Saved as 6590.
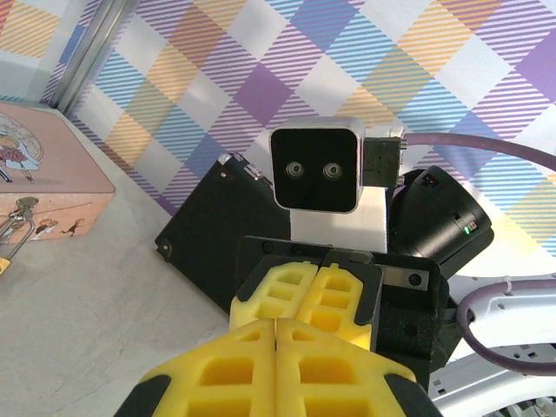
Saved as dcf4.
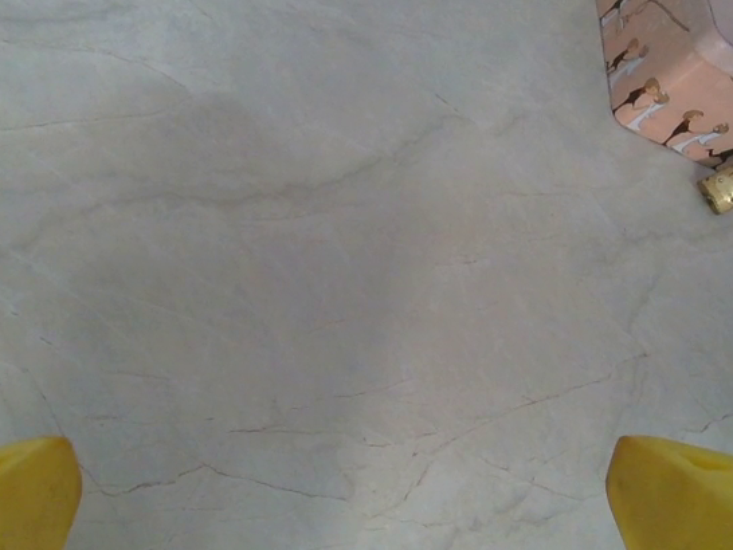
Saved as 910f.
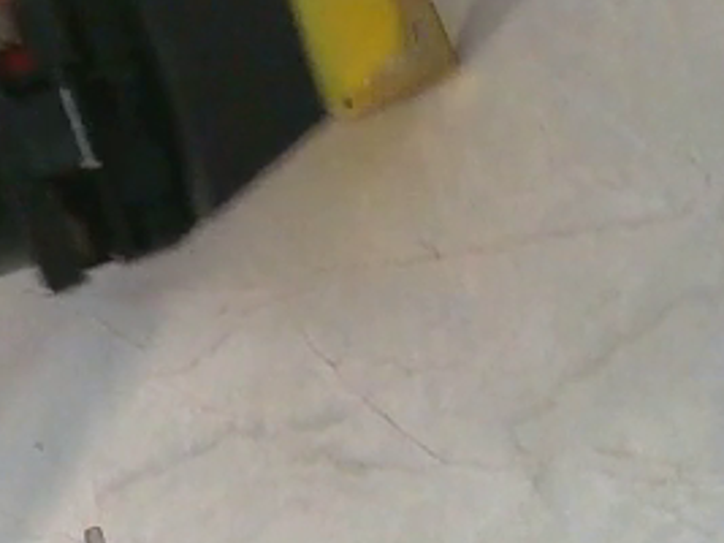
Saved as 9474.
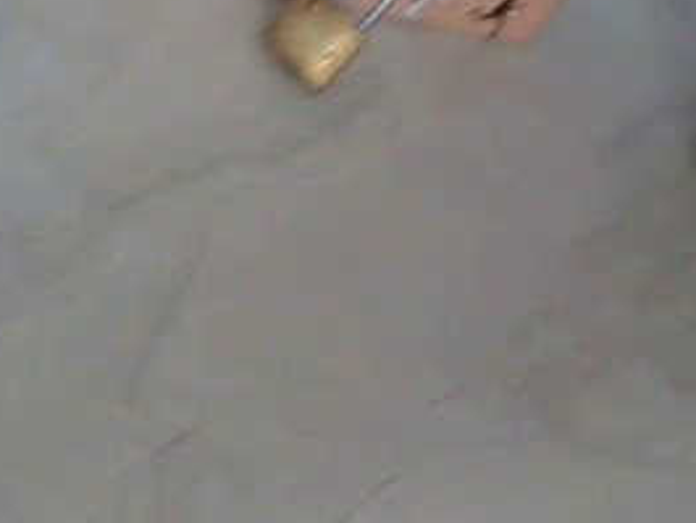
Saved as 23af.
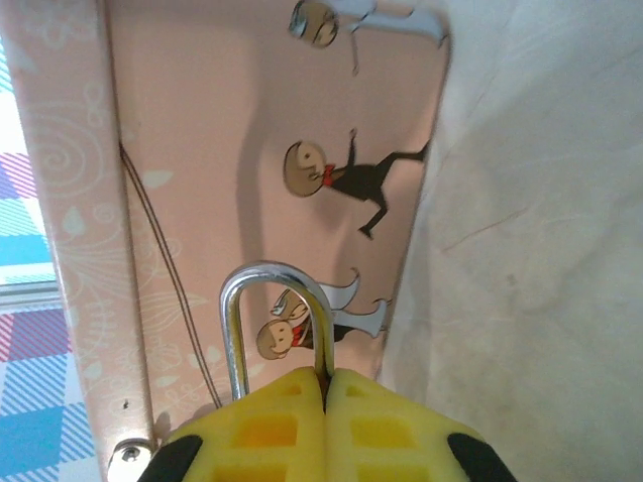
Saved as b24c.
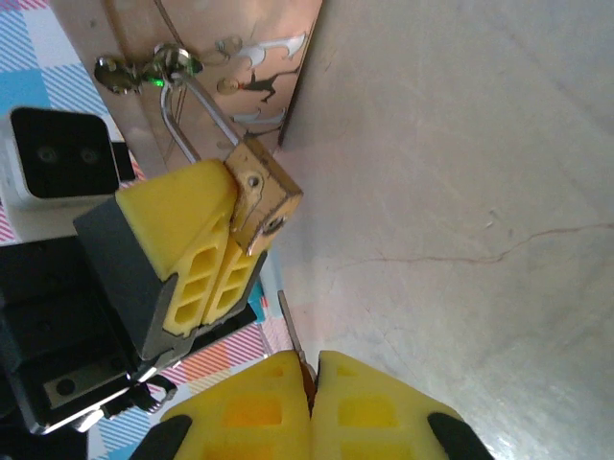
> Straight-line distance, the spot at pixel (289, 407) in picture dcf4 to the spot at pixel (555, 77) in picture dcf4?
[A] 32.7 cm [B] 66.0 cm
[A]
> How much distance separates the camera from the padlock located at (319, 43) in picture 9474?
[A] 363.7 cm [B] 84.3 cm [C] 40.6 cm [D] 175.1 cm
[C]
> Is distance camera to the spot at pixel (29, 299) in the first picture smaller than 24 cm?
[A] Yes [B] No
[B]
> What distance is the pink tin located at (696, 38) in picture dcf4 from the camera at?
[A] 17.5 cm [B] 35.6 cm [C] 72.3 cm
[B]
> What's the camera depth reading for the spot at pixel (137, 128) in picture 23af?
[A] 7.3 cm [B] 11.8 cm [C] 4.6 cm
[A]
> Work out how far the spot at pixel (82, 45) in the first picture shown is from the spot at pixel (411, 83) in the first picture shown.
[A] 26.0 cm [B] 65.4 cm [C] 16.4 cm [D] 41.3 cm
[B]
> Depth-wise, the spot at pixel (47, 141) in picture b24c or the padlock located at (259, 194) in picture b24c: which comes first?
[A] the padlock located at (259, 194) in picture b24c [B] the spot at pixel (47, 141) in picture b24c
[A]
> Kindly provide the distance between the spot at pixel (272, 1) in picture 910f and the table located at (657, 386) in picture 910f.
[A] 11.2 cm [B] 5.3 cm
[A]
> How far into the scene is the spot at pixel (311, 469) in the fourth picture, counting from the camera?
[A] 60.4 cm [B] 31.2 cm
[B]
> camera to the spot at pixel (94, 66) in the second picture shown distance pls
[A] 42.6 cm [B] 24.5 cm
[B]
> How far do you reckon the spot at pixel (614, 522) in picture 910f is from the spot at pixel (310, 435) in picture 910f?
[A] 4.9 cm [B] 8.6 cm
[B]
